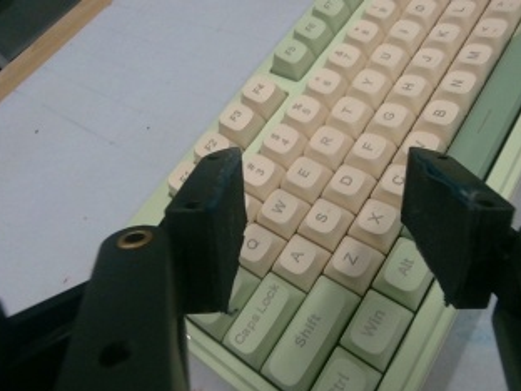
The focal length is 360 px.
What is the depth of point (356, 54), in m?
0.18
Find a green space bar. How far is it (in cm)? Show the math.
Position in the image: (476, 146)
Edge pixels: (482, 89), (519, 109)
Apparent span = sqrt((519 - 482)**2 + (109 - 89)**2) = 42 px
Real span ~ 1.8 cm
Depth = focal length * real span / apparent span = 360 * 1.8 / 42 = 15.4 cm
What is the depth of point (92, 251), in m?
0.21
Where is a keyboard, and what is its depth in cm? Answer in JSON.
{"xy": [389, 76], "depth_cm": 17.6}
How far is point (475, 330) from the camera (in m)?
0.14
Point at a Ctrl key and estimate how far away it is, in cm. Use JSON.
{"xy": [348, 380], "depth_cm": 11.7}
